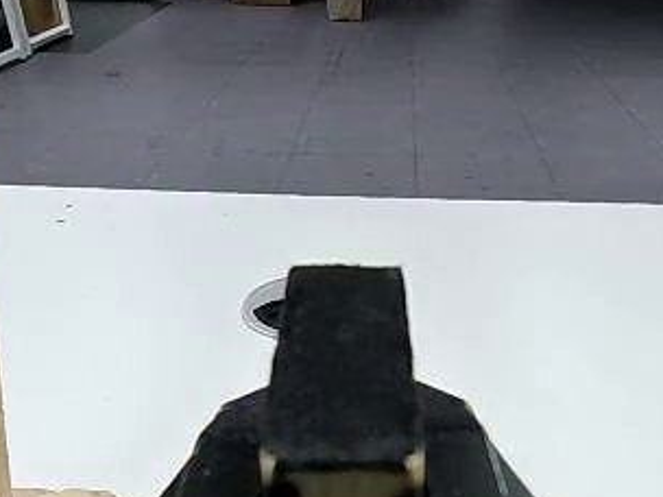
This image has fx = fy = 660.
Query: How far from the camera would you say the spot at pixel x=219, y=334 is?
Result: about 28 centimeters
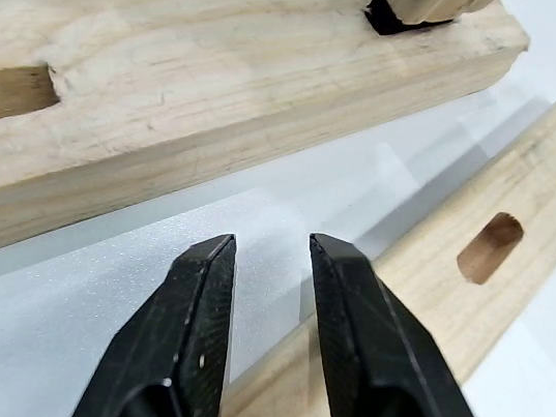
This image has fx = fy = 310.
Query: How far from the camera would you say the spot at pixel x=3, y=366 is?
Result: about 8 centimeters
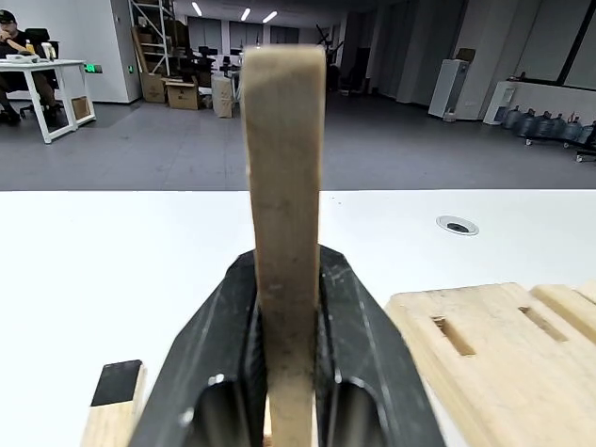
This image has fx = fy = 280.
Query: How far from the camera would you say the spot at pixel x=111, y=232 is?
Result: about 34 centimeters
